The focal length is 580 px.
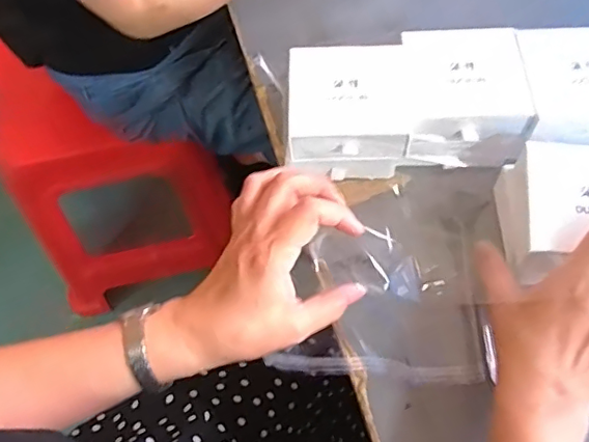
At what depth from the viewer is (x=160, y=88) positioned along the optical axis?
0.731 metres

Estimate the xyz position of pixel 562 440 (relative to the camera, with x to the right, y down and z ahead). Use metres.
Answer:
(0.157, 0.128, 0.338)

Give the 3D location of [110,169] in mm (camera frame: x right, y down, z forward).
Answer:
(-281, -78, 882)

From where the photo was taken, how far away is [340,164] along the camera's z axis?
482 millimetres

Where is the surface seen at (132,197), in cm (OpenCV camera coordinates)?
(-37.1, -5.3, 132.0)

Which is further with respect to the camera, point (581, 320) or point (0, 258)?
point (0, 258)

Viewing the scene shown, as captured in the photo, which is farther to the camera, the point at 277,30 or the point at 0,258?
the point at 0,258

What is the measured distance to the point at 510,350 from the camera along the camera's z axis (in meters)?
0.362

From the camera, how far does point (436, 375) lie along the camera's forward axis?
1.369ft

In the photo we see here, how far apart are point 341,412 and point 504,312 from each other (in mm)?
401

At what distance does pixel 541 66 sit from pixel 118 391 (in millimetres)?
396

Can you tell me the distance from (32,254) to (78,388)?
1102mm

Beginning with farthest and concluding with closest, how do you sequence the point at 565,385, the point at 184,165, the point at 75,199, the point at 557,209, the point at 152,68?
1. the point at 75,199
2. the point at 184,165
3. the point at 152,68
4. the point at 557,209
5. the point at 565,385

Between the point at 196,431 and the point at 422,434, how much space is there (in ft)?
0.680

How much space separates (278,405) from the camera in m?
0.611

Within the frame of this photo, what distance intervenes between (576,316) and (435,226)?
0.158m

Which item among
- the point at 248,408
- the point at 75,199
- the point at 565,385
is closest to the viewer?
the point at 565,385

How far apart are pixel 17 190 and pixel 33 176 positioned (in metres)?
0.034

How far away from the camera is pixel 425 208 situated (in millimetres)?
497

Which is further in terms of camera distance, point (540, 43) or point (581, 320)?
point (540, 43)

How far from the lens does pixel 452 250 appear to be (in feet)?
1.598

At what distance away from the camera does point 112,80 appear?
71.7cm

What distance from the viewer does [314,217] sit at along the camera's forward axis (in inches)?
13.60
